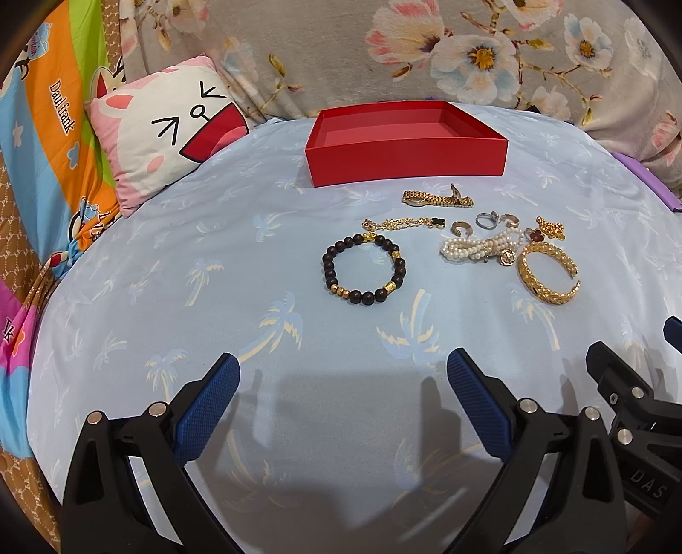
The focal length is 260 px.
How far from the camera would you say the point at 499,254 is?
0.172 meters

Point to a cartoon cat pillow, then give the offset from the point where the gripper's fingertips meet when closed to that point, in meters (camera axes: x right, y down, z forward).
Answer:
[171,132], offset (-0.346, -0.328, 0.260)

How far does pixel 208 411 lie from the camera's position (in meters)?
0.078

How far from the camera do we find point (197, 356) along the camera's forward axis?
0.503ft

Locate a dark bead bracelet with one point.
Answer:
(363,269)

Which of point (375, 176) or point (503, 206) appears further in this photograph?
point (375, 176)

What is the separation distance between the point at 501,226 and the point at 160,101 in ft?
2.092

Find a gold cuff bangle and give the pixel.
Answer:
(548, 273)

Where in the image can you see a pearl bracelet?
[478,249]

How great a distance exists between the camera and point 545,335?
12.4 centimetres

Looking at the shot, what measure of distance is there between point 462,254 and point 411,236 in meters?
0.048

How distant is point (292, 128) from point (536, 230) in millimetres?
492

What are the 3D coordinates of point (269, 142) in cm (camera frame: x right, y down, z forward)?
(-14.5, -27.2, 46.8)

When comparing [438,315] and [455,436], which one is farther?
[438,315]

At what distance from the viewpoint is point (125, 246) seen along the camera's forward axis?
29.7 cm

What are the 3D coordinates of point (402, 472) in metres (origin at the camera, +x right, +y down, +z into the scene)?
(0.028, 0.090, 0.093)

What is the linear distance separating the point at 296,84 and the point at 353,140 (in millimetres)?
292

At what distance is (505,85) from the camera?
1.334 feet

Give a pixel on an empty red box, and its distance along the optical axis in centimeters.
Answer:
(407, 160), 26.4 centimeters

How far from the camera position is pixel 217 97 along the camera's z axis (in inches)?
17.58

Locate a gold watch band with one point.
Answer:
(437, 198)

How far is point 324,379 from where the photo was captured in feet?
0.441
